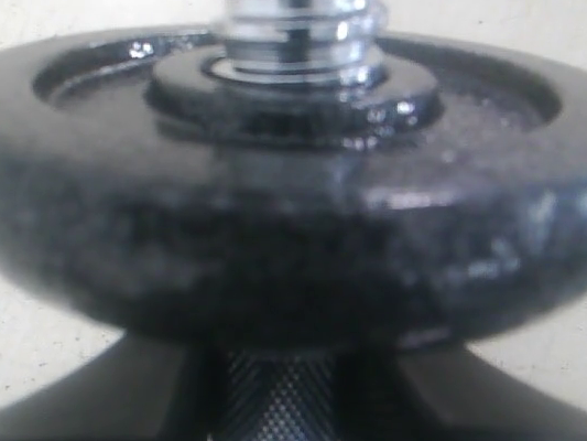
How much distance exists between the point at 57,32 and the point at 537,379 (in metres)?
0.21

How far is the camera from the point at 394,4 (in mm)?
197

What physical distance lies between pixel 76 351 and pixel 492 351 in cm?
14.7

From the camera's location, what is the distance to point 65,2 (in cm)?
18.1

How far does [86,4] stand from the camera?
181 millimetres

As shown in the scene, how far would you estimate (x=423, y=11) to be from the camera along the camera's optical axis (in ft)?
0.65

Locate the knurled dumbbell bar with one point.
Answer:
(276, 412)

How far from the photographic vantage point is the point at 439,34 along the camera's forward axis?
0.20 metres

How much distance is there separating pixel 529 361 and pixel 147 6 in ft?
0.61

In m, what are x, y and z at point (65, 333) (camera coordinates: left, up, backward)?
(0.077, -0.038, -0.185)

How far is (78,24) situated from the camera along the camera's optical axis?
18.1cm

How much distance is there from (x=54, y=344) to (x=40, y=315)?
0.42 inches

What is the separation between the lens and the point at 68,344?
7.27 inches

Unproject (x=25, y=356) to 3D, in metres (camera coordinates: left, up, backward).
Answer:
(0.089, -0.045, -0.183)

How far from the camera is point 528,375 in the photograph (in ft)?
0.68
